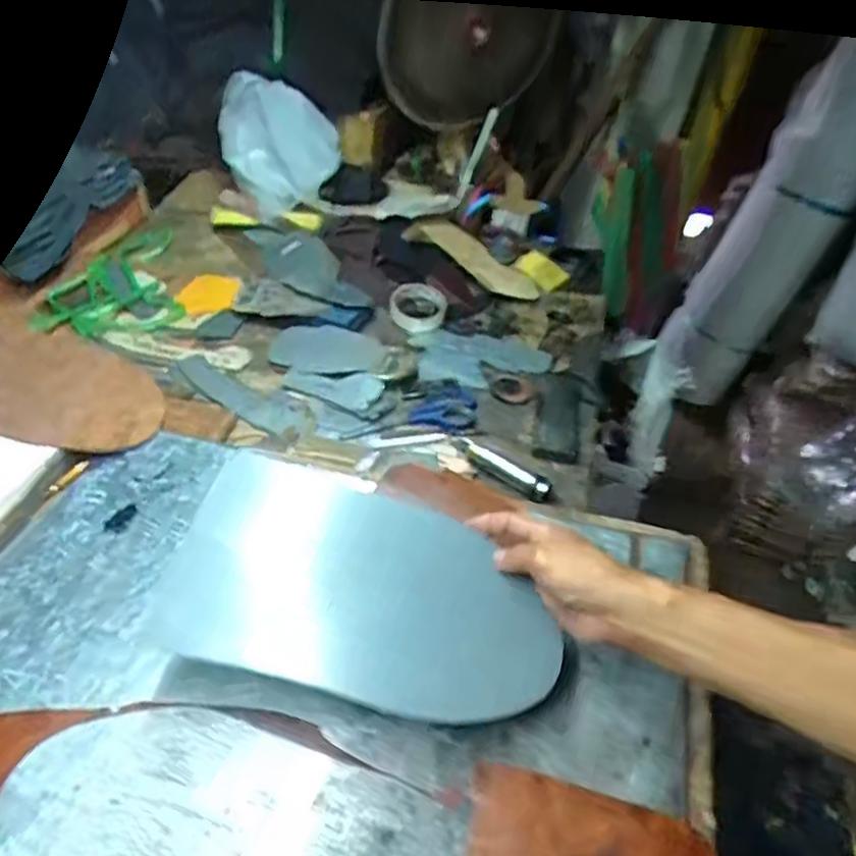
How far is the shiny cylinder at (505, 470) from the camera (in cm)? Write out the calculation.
Edges: (461, 447), (552, 496)
True span ≈ 11.7 cm
Apparent span = √((552 - 461)² + (496 - 447)²) = 103 px
Focal length ≈ 650 px
Distance = focal length · true span / apparent span = 650 · 11.7 / 103 = 73.8 cm
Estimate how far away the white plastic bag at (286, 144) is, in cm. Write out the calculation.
Edges: (271, 79), (271, 219)
True span ≈ 25.2 cm
Apparent span = 219 - 79 = 140 px
Distance = focal length · true span / apparent span = 650 · 25.2 / 140 = 117.0 cm
